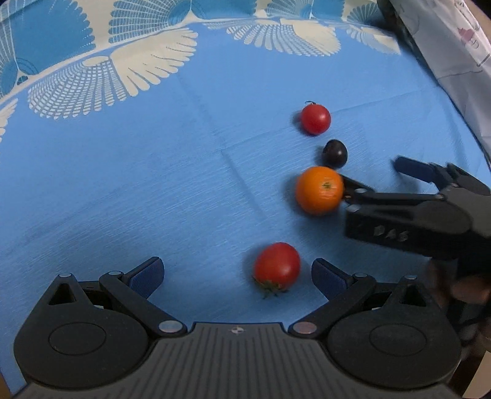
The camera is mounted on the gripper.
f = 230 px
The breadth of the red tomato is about three centimetres.
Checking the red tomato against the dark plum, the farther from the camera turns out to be the dark plum.
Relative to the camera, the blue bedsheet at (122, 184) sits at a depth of sixteen centimetres.
